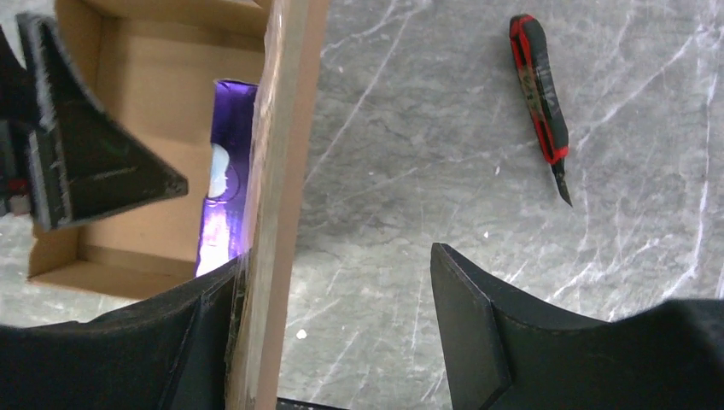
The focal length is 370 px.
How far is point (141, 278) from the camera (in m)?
0.367
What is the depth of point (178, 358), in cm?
7.4
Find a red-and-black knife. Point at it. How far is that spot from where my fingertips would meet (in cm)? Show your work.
Where the fingertips would meet: at (354, 250), depth ≈ 14.9 cm
Red-and-black knife: at (528, 43), depth ≈ 33.6 cm
Ahead = object depth − fingertip depth = 33.6 − 14.9 = 18.7 cm
Right of the fingertips ≈ 15.2 cm
Down from the fingertips ≈ -16.5 cm
Distance = √(ahead² + right² + down²) = √(18.7² + 15.2² + (-16.5)²) = 29.2 cm
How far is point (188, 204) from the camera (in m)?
0.375
